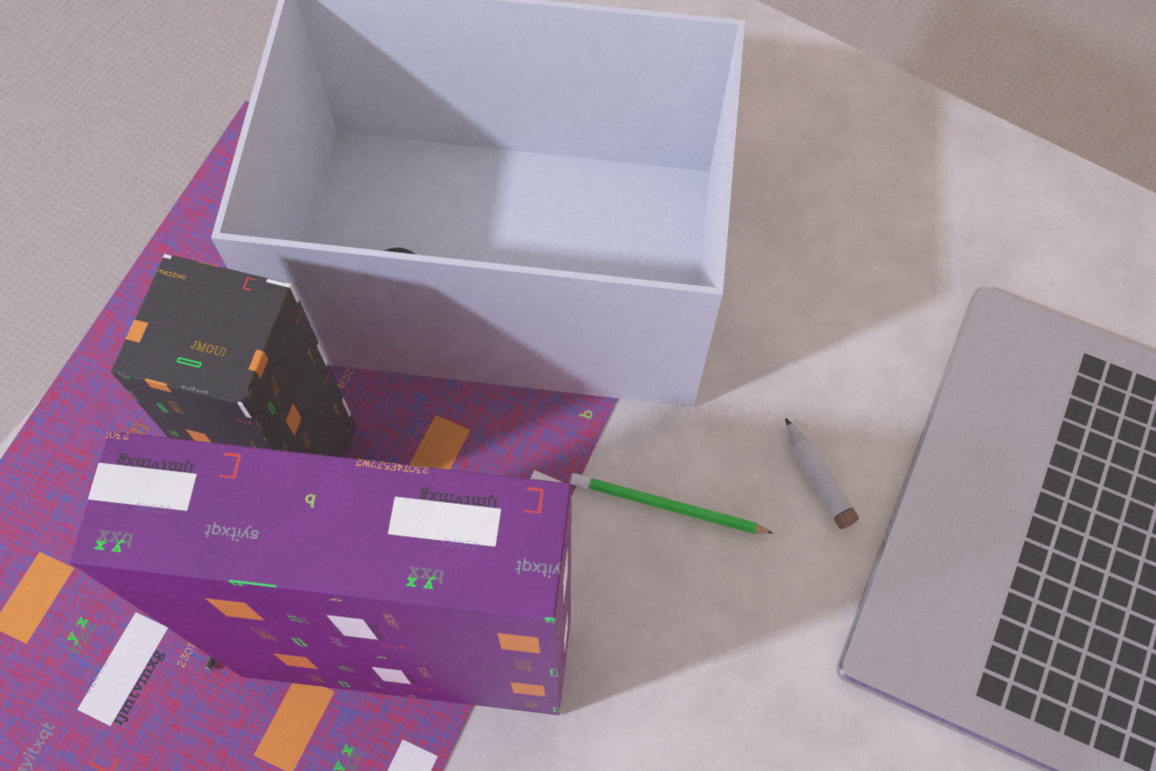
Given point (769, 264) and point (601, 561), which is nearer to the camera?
point (601, 561)

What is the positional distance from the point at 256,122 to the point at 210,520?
1.061 feet

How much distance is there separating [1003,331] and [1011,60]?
1.353 metres

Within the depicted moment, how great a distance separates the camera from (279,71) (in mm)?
764

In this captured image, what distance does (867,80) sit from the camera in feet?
3.111

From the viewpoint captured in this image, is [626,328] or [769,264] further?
[769,264]

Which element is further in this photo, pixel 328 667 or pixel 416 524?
pixel 328 667

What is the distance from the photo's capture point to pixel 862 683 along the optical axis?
29.43 inches

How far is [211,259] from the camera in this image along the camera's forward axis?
2.874 feet

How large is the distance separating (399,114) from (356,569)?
486 millimetres

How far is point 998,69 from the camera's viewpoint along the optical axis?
6.592ft

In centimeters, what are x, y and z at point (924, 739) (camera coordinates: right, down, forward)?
(21.9, 22.5, 74.5)

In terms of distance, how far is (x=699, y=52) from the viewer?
78.3 cm

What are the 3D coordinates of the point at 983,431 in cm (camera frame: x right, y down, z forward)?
(28.1, 3.2, 81.6)

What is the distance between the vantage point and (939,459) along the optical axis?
2.648 feet

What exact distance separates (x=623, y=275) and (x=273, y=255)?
0.274 meters

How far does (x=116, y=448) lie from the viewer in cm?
51.3
